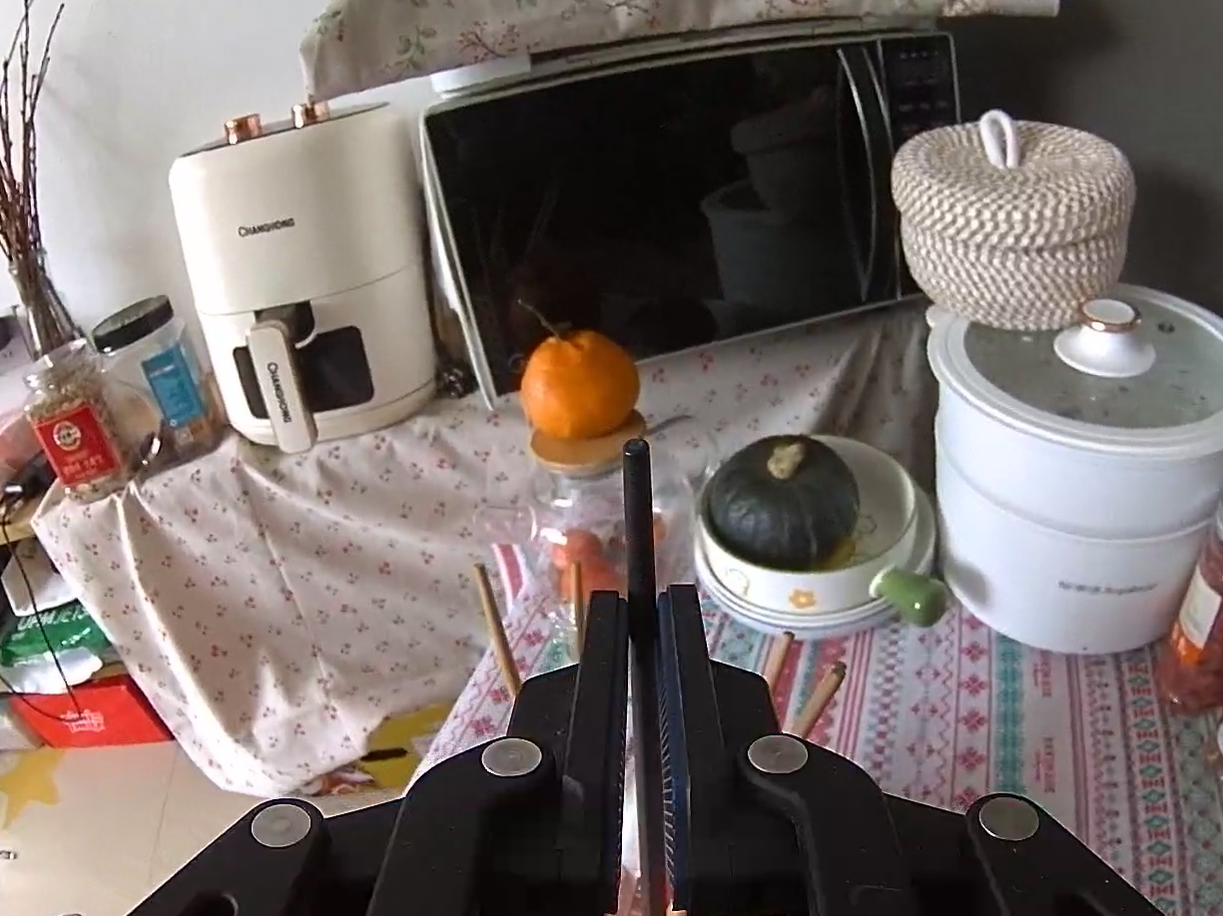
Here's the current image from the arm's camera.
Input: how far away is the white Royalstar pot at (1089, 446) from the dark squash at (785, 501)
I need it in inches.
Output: It's about 7.9 inches.
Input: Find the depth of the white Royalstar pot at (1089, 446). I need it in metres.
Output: 0.333 metres.
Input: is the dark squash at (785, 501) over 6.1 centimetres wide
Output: Yep.
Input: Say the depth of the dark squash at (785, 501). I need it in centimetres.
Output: Looks like 46.8 centimetres.
